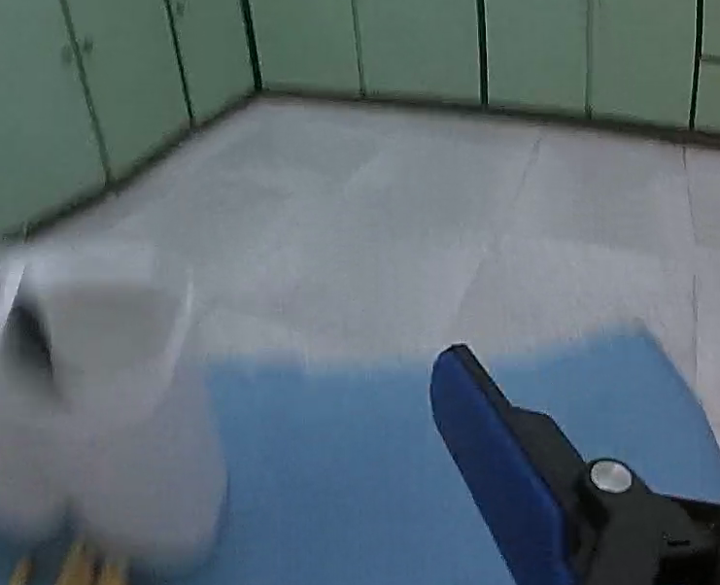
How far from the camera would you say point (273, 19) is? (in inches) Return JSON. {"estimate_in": 82.1}
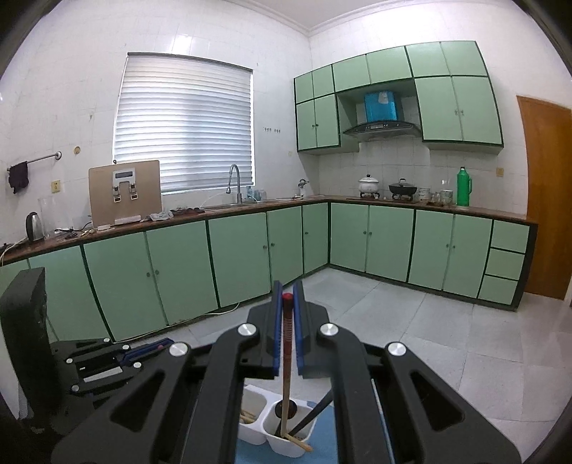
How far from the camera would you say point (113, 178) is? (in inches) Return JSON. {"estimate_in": 42.6}
